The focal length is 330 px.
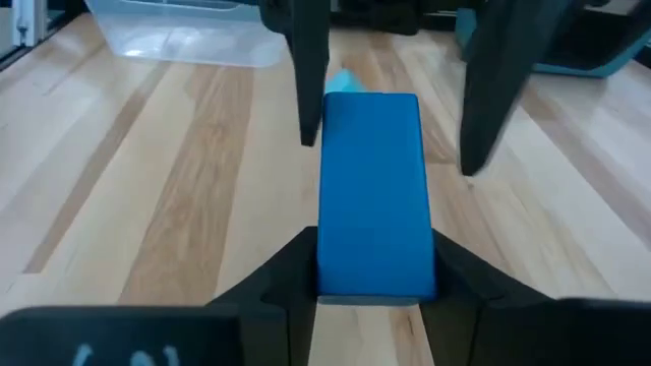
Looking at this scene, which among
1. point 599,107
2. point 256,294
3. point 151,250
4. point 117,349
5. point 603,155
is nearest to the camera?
point 117,349

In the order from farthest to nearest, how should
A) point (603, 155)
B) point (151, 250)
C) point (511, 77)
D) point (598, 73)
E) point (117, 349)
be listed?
1. point (598, 73)
2. point (603, 155)
3. point (151, 250)
4. point (511, 77)
5. point (117, 349)

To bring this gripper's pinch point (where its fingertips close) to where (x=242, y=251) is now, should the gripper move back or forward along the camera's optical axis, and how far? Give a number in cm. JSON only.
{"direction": "forward", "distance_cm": 7.8}

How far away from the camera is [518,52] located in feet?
0.312

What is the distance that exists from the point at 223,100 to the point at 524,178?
259mm

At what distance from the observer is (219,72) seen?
0.335 metres

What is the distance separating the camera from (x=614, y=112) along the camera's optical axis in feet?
1.098

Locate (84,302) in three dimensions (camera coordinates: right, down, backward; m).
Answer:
(-0.120, 0.057, -0.160)

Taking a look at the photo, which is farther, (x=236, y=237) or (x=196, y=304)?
(x=236, y=237)

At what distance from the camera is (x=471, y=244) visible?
0.659 feet

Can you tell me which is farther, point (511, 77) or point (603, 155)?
point (603, 155)

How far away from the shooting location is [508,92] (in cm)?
9.5

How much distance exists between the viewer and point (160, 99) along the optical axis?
294mm

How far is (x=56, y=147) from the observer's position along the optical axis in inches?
9.39

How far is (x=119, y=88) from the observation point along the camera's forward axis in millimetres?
302

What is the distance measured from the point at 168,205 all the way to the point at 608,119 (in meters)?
0.402

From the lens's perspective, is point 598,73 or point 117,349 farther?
point 598,73

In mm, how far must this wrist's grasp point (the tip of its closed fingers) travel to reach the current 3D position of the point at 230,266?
99

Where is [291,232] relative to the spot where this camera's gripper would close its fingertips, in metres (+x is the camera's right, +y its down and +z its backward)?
(-0.034, 0.009, -0.089)

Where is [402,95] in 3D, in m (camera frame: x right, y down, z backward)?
(0.023, -0.029, -0.105)

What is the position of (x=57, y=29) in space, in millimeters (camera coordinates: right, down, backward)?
(-318, -181, -381)

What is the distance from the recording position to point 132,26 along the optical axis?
0.316m

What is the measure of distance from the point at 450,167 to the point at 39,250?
0.872 ft

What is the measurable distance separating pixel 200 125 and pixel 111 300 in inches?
5.95

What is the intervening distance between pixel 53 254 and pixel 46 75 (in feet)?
0.747

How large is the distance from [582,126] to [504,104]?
0.943ft

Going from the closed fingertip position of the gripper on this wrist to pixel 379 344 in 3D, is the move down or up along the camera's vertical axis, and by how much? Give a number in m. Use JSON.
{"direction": "down", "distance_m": 0.056}
